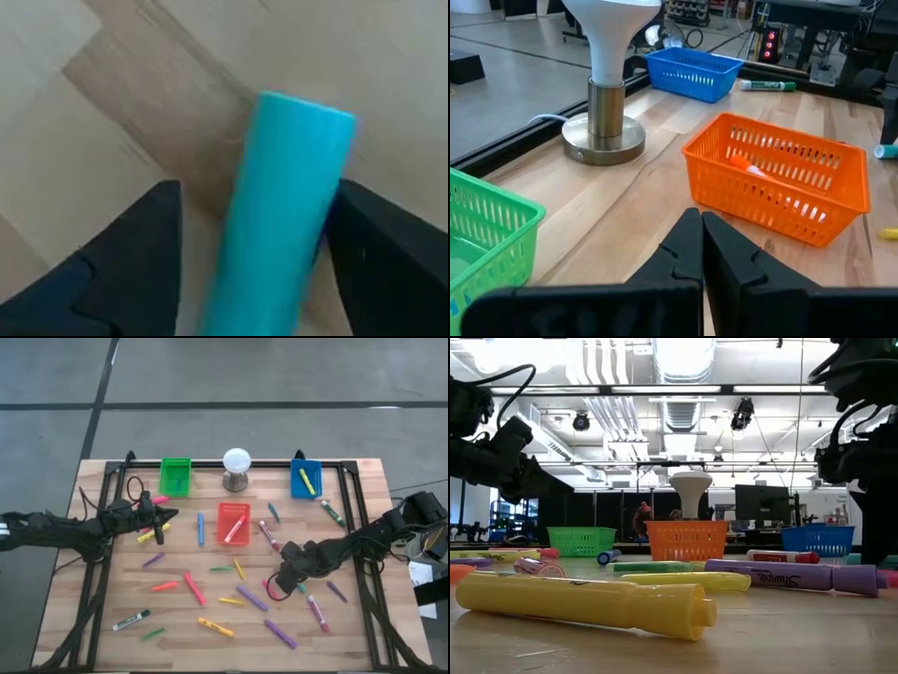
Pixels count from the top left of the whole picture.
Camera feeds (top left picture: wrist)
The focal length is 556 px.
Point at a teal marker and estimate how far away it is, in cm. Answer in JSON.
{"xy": [271, 236], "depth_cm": 9.8}
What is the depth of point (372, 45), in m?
0.113
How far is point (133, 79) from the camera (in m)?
0.117
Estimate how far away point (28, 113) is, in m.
0.119
